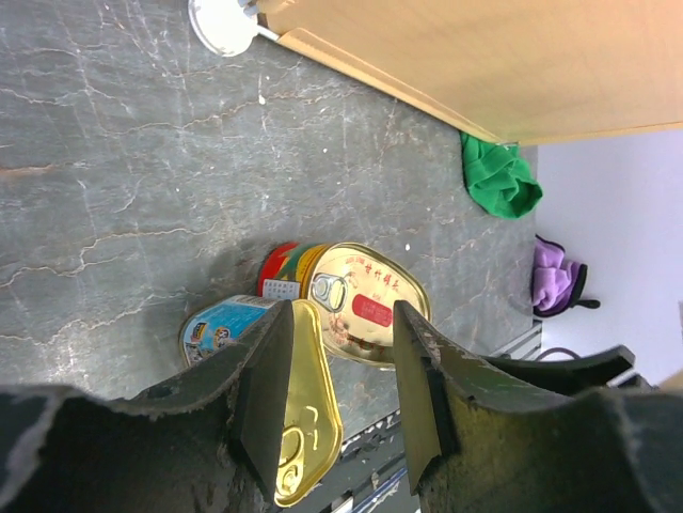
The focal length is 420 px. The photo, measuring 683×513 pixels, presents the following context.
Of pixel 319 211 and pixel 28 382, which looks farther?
pixel 319 211

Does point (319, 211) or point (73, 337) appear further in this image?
point (319, 211)

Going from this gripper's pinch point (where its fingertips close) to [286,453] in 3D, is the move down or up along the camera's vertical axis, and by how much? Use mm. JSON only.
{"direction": "down", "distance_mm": 78}

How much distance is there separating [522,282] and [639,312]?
0.690 ft

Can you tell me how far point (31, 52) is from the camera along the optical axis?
15.6 centimetres

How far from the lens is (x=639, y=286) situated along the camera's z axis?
27.61 inches

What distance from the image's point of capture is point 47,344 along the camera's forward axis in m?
0.164

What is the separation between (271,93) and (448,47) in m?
0.109

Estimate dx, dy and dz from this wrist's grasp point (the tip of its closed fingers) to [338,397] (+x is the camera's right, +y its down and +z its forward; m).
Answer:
(-0.005, 0.087, 0.165)

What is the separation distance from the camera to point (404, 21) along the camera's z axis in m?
0.215

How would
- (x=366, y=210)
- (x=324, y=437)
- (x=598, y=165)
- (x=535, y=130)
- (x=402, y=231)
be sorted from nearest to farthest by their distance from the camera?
(x=324, y=437) < (x=366, y=210) < (x=402, y=231) < (x=535, y=130) < (x=598, y=165)

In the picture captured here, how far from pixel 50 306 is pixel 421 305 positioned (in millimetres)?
231

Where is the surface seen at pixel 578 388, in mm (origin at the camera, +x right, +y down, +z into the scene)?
(147, 84, 263)

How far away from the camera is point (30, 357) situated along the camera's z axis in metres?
0.160

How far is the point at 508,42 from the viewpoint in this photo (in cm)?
23.7

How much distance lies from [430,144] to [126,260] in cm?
31.3

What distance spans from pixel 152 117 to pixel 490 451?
0.656 feet

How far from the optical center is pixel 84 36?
170 millimetres

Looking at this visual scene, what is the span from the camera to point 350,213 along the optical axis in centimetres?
31.6

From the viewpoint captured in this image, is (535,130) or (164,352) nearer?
(164,352)

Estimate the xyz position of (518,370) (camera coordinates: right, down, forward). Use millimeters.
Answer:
(116, 78, 284)

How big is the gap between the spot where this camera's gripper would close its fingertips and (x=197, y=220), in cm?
10.7

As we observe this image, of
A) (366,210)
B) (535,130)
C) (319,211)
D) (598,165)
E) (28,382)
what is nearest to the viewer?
(28,382)

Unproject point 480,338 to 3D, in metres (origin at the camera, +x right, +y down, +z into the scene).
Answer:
(0.176, 0.109, 0.550)

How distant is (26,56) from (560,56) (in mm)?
275

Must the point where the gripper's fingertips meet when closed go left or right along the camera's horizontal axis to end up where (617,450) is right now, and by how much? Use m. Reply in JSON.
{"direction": "right", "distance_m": 0.023}

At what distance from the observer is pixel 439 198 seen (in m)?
0.436
